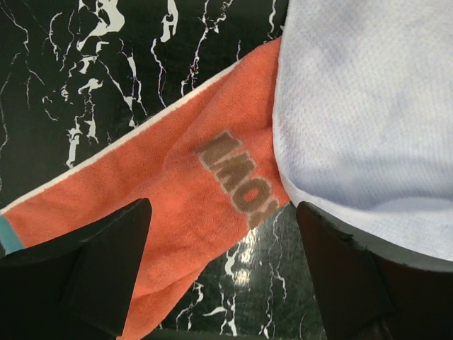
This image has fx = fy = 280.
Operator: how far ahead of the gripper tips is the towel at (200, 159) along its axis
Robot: 81 millimetres
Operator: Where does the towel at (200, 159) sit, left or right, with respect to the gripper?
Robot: Left
